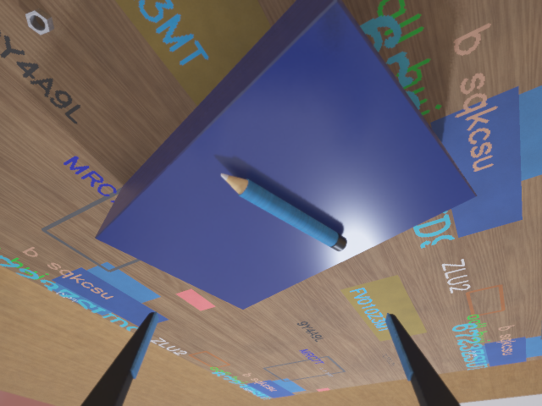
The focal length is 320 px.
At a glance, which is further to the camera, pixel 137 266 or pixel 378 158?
pixel 137 266

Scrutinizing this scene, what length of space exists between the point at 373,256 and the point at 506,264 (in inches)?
4.96

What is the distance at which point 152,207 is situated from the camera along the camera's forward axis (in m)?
0.18

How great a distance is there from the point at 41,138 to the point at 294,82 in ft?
0.59

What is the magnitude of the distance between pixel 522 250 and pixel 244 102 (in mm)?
291

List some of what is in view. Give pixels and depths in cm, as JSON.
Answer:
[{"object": "pen", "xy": [286, 212], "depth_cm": 16.7}, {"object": "box", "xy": [295, 146], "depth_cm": 14.9}, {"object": "nut", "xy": [35, 24], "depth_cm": 15.9}]

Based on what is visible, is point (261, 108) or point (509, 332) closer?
point (261, 108)

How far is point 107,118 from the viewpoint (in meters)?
0.20

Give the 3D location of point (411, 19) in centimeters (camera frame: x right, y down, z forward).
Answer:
(6.9, -9.1, 15.6)

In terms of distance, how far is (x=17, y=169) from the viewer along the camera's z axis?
227 mm

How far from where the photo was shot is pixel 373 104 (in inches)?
5.25

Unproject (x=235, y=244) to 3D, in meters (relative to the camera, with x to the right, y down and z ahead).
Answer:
(-0.023, 0.026, 0.200)

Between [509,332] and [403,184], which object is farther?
[509,332]

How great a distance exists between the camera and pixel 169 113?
0.637 feet

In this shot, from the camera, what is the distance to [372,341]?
421mm

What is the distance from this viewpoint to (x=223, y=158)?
0.15 metres

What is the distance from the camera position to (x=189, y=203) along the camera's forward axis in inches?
6.92

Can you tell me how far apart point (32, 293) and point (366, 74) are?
8.308ft
